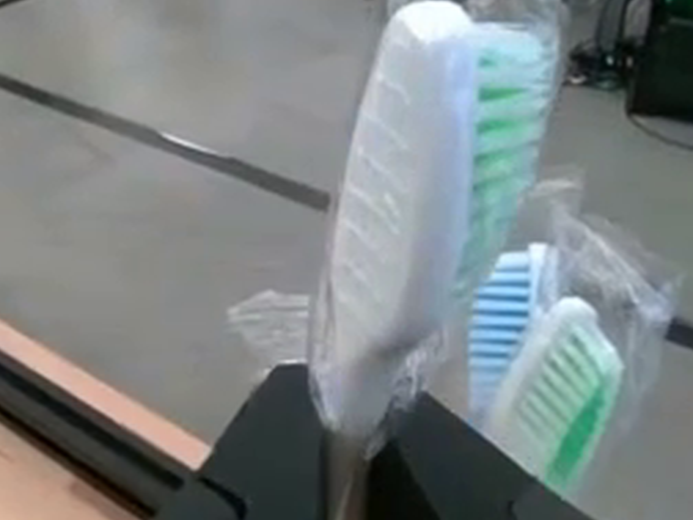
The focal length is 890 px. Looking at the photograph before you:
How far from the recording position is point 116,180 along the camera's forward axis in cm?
219.5

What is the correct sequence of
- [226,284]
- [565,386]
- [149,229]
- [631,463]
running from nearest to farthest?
[565,386] < [631,463] < [226,284] < [149,229]

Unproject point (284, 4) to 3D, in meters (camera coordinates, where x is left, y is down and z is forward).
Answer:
(0.234, -0.938, 3.258)

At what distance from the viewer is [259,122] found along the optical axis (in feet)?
8.188

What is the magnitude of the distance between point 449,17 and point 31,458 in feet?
1.084

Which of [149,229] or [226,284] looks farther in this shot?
[149,229]

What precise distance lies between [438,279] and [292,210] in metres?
2.047

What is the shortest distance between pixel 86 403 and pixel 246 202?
180.1cm

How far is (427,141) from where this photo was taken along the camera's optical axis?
0.078 m

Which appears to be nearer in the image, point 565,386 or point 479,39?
point 479,39

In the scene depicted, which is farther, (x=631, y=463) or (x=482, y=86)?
(x=631, y=463)

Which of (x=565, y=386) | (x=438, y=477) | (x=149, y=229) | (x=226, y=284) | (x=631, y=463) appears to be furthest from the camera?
(x=149, y=229)

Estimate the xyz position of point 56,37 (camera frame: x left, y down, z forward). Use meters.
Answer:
(0.994, -0.762, 2.955)

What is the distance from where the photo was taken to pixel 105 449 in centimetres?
34.4

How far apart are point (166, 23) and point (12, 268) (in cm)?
147.2

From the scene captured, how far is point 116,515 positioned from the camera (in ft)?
1.110

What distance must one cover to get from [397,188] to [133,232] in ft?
6.548

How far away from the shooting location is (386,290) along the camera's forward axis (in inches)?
3.28

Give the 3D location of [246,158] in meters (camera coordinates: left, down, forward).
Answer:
(0.267, -0.266, 2.314)

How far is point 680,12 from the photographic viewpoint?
247.3 centimetres

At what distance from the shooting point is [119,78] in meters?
2.685

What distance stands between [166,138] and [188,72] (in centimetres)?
43.9

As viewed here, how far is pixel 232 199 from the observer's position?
7.033 feet
